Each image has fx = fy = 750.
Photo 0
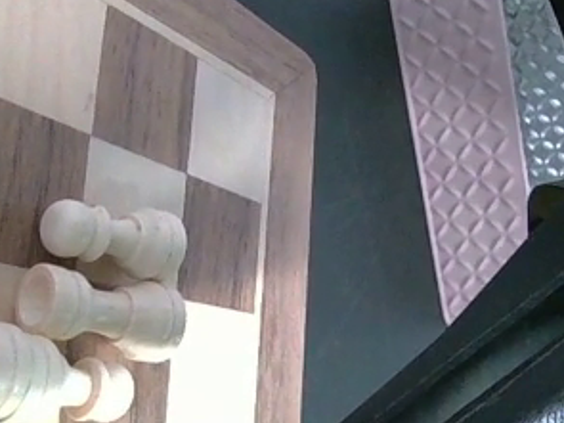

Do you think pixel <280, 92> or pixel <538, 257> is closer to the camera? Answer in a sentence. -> The closer one is pixel <538, 257>.
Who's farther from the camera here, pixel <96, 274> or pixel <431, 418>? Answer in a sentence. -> Pixel <96, 274> is deeper.
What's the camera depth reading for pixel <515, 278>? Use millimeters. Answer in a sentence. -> That's 126 millimetres.
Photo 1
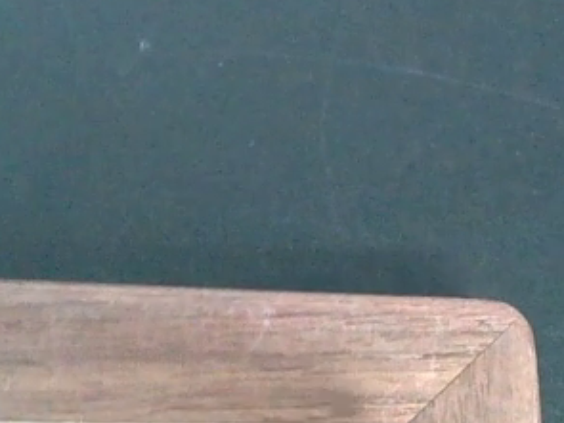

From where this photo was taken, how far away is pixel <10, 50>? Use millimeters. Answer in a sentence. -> The depth is 154 millimetres.
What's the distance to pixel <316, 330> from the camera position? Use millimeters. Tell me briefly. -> Depth: 114 millimetres.
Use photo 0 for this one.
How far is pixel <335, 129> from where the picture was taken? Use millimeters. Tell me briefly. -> Depth: 294 millimetres.
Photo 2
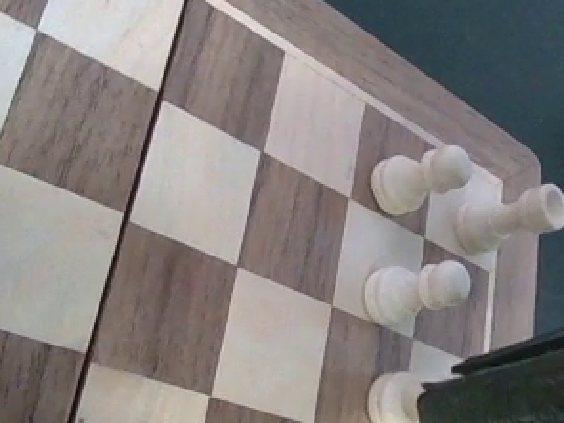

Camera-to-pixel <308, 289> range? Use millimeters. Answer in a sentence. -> It's roughly 186 millimetres from the lens.
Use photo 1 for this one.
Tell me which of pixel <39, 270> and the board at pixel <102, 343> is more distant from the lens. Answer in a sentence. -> Pixel <39, 270> is the farther one.
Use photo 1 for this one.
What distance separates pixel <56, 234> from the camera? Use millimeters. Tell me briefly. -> 142 millimetres, roughly.
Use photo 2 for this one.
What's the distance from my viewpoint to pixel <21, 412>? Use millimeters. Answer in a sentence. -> That's 139 millimetres.
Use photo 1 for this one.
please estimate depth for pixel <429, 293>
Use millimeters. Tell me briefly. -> Approximately 143 millimetres.
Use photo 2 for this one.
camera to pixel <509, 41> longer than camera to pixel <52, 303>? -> Yes.
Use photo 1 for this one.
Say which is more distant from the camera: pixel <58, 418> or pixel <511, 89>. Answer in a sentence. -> Pixel <511, 89> is the more distant one.
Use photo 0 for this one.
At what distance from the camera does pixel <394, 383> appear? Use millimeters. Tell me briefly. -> About 115 millimetres from the camera.
